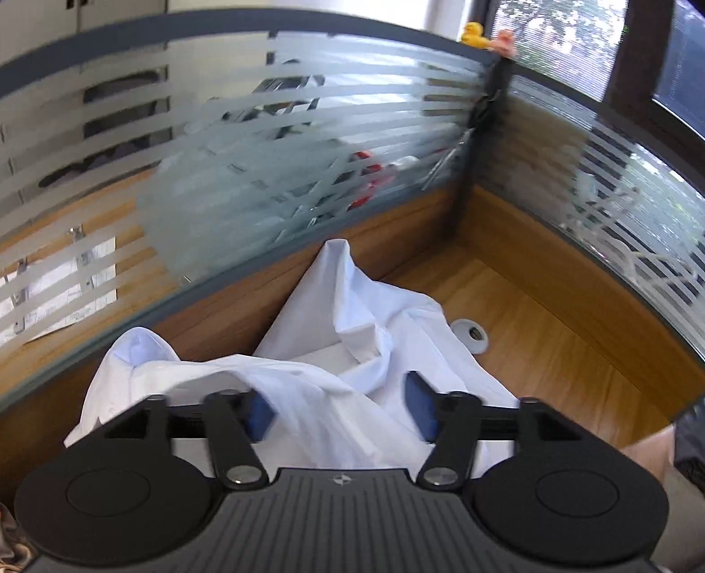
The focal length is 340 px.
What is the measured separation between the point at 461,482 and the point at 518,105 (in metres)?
0.514

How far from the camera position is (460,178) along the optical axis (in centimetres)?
49.8

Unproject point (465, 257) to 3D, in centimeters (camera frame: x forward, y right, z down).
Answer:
(56.3, 20.0, -5.2)

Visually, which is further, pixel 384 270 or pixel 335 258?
pixel 384 270

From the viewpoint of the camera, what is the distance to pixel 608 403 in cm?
36.3

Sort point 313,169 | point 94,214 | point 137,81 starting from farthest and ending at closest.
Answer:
1. point 313,169
2. point 94,214
3. point 137,81

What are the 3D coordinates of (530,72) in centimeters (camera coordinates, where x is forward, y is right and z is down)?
(35.4, 25.9, -31.1)

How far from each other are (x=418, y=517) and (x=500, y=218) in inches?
20.99

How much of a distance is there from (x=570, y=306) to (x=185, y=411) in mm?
559

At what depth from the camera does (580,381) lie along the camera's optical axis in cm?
39.1

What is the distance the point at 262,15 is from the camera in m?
0.156

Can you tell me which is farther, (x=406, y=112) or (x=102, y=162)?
(x=406, y=112)

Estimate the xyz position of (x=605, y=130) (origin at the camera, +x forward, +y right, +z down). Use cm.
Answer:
(32.1, 35.3, -21.9)

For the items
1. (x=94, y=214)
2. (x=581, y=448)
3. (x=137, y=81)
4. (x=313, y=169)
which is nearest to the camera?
(x=581, y=448)

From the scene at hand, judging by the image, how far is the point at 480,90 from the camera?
0.390m

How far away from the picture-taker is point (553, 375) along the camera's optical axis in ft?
1.300

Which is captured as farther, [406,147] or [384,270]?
[384,270]

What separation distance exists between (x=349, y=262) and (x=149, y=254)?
0.203 meters

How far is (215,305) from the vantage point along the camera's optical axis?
285 mm

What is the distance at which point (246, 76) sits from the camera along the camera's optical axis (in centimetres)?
18.3

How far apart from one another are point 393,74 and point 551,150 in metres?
0.282

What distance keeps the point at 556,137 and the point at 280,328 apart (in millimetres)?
460

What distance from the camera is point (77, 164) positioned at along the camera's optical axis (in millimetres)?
134
